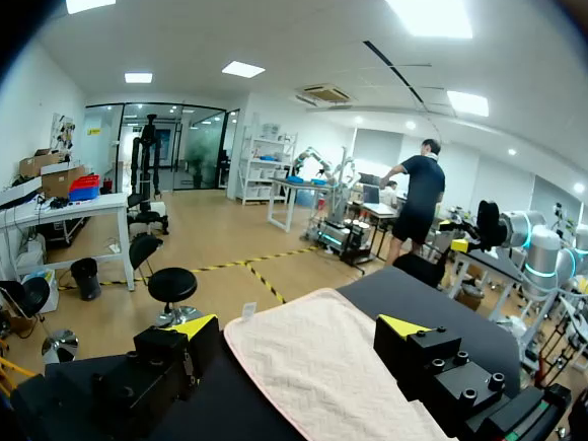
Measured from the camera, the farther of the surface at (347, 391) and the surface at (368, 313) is the surface at (368, 313).
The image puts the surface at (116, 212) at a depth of 1.08m.
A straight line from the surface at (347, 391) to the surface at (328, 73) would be 3.09m long.
